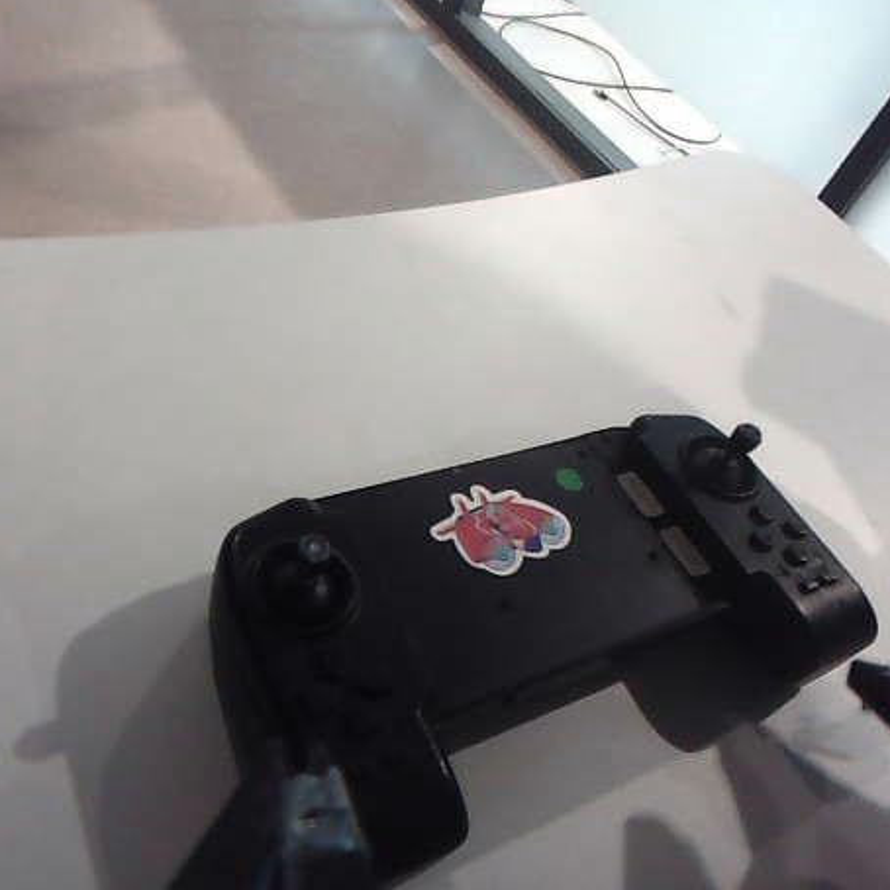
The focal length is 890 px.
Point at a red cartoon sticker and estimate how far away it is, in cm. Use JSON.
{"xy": [502, 528], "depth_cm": 31.0}
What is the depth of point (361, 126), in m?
1.874
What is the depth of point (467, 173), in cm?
186.6
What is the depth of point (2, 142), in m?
1.519
